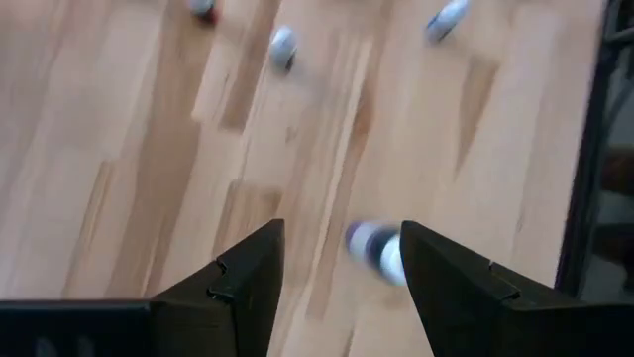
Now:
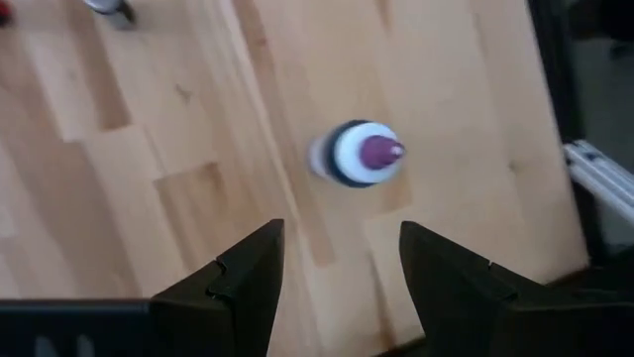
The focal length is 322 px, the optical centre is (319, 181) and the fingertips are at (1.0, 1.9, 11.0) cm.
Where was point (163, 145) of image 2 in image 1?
[253, 159]
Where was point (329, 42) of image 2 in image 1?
[412, 155]
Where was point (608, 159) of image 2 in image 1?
out of view
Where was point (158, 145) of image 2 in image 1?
[249, 157]
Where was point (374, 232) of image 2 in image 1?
[363, 318]
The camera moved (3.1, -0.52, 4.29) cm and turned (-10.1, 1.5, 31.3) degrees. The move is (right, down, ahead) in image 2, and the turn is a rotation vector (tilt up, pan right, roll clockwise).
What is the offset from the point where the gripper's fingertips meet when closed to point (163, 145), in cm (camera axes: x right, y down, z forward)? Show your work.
Match in image 1: (253, 159)
Lens distortion: small
Without the rotation = (253, 159) rotated by (10.1, -1.5, -31.3) degrees = (226, 144)
Shift in x = 226 - 163 = 63 px
Pixels from centre = 226 - 319 = -93 px
Depth = (focal length * move right - pixels from centre * move ahead) / shift = (322 * 3.1 - (-93) * 4.29) / 63 = (998.2 - (-398.97)) / 63 = 1397.17 / 63 = 22.2 cm
Right of the camera = (x - centre x) * depth / focal length = (163 - 319) * 22.2 / 322 = -10.8 cm
Down from the camera = (y - centre y) * depth / focal length = (145 - 181) * 22.2 / 322 = -2.5 cm
From the fingertips = (right, down, depth) - fingertips = (-10.8, -2.5, 22.2) - (1.0, 1.9, 11.0) = (-11.8, -4.4, 11.2) cm
Would closing now pinch that exact spot? no
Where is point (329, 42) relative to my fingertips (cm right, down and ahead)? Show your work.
Match in image 1: (412, 155)
Lens distortion: small
Without the rotation = (412, 155) rotated by (10.1, -1.5, -31.3) degrees = (364, 55)
Shift in x = 364 - 329 = 35 px
Pixels from centre = 364 - 319 = 45 px
Depth = (focal length * move right - pixels from centre * move ahead) / shift = (322 * 3.1 - 45 * 4.29) / 35 = (998.2 - 193.05) / 35 = 805.15 / 35 = 23.0 cm
Right of the camera = (x - centre x) * depth / focal length = (329 - 319) * 23.0 / 322 = 0.7 cm
Down from the camera = (y - centre y) * depth / focal length = (42 - 181) * 23.0 / 322 = -9.9 cm
From the fingertips = (right, down, depth) - fingertips = (0.7, -9.9, 23.0) - (1.0, 1.9, 11.0) = (-0.3, -11.8, 12.0) cm
Would closing now pinch that exact spot? no
